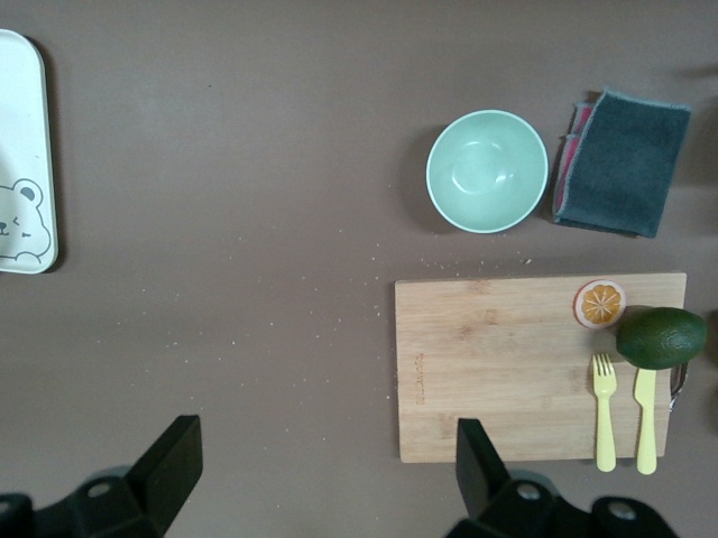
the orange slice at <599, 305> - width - 5.8 cm
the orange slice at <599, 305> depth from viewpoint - 49.0 cm
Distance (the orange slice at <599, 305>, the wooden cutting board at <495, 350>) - 12.7 cm
